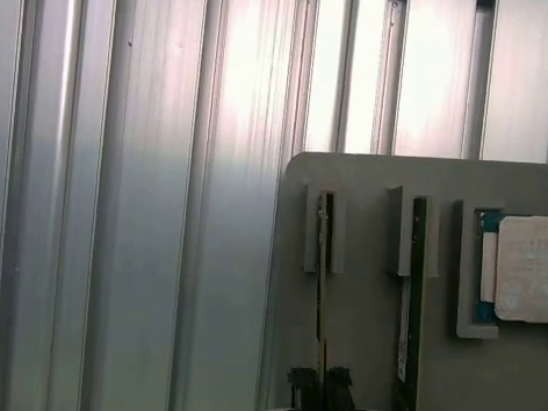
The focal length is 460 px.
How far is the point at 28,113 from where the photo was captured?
209mm

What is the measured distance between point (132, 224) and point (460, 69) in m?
0.16

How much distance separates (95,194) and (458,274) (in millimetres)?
159

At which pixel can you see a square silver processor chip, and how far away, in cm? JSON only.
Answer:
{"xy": [540, 269], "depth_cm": 17.6}

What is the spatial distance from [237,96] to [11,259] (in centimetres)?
12.3

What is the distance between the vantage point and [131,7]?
21.2 cm

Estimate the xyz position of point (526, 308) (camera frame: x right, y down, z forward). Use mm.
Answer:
(102, 41, 175)

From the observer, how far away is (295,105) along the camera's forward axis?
20.6cm

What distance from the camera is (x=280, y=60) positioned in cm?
20.7

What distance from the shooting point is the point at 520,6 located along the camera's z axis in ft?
0.67

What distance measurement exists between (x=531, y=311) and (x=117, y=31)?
213mm

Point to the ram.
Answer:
[323, 290]

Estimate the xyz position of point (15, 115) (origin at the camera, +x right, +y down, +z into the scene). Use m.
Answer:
(-0.113, -0.039, 0.209)

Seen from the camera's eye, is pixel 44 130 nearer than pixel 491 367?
No

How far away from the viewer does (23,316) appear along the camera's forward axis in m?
0.20

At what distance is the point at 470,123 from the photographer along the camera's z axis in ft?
0.66

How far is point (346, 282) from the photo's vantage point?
0.19m

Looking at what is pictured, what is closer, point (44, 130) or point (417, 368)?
point (417, 368)
